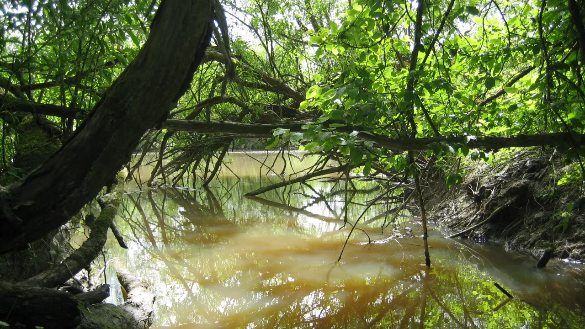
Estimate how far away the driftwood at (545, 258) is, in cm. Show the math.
Endpoints: (551, 247), (539, 268)
Actual size ≈ 23.0 cm
Apparent size = sqrt((551 - 539)^2 + (268 - 247)^2) = 24 px
Focal length ≈ 380 px
Depth = focal length * actual size / apparent size = 380 * 23.0 / 24 = 364.2 cm
